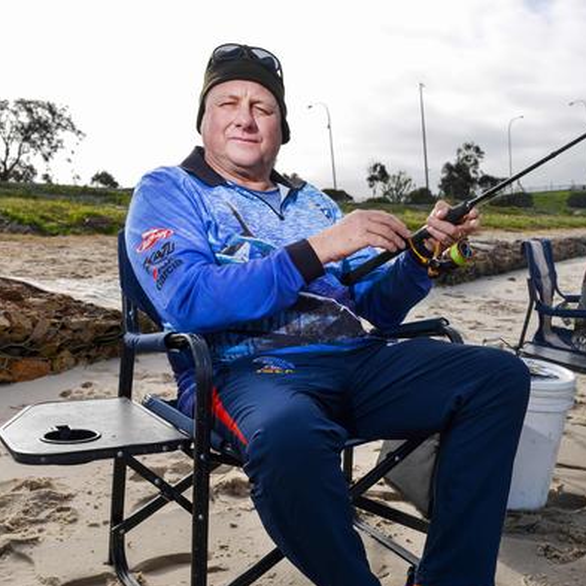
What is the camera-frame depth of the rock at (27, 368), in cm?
451.6
